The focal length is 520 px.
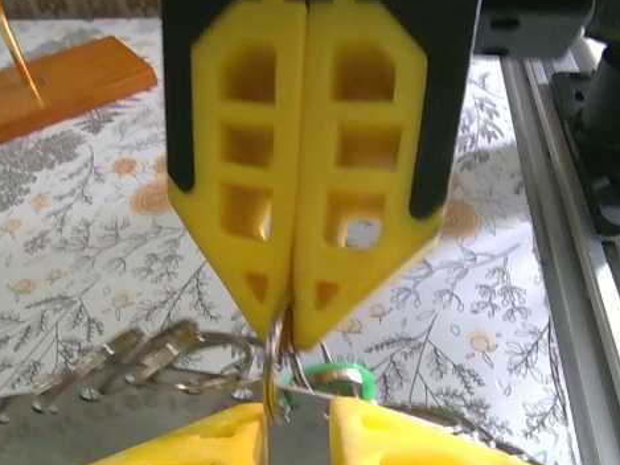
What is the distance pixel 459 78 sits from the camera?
81 mm

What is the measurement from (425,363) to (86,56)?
468 mm

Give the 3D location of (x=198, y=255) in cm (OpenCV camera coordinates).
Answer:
(-7.1, 1.5, 32.4)

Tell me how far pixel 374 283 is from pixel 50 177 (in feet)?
1.24

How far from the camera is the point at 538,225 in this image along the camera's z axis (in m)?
0.33

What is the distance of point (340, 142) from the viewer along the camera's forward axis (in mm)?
88

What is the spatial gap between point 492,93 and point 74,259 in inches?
14.17

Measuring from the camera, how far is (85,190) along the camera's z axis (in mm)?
382

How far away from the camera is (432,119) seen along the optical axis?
0.274 ft

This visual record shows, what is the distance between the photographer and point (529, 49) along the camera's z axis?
126mm

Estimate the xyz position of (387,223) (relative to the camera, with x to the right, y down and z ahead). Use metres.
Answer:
(0.013, -0.001, 0.089)

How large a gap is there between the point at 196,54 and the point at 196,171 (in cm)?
2.0

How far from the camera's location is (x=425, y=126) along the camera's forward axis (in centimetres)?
8.4

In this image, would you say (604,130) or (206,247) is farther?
(604,130)

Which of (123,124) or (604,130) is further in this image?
(123,124)

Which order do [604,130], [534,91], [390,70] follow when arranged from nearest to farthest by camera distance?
[390,70]
[604,130]
[534,91]

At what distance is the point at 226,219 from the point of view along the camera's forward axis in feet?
0.32

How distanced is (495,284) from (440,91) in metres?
0.23

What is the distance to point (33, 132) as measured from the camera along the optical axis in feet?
1.48

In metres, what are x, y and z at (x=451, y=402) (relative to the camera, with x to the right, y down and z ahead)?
(0.066, 0.079, 0.242)

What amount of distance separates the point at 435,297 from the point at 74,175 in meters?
0.29

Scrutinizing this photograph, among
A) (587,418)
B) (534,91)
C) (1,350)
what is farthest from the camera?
(534,91)
